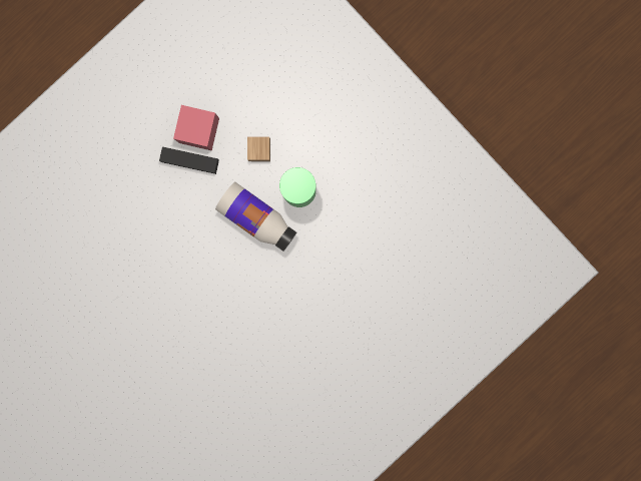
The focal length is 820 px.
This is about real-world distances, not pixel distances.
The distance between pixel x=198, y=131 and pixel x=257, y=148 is 7.8 cm.
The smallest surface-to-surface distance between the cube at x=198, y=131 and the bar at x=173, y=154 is 1.0 cm.
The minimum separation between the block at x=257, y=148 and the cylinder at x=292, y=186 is 3.1 cm.
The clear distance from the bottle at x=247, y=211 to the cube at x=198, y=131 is 5.4 cm.
